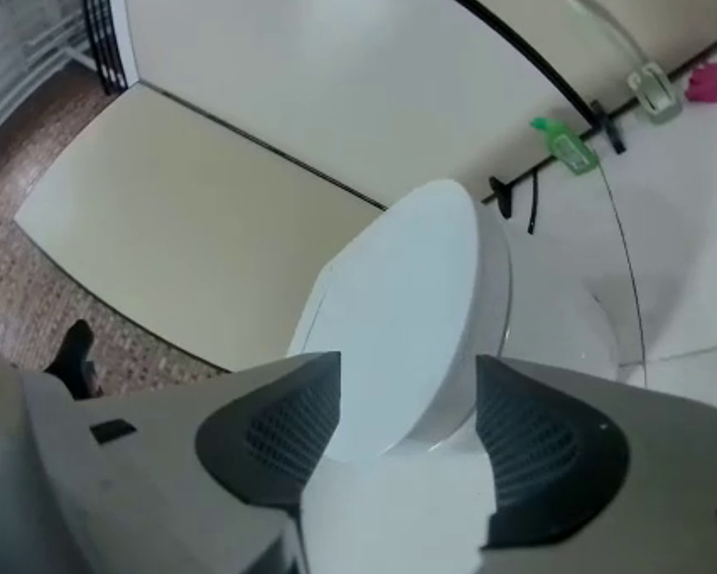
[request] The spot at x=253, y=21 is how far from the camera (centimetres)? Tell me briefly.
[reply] 50.6 cm from the camera.
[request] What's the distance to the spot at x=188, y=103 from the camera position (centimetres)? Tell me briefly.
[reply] That's 91.6 cm.
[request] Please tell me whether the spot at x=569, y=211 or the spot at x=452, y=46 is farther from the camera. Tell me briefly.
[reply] Probably the spot at x=569, y=211.
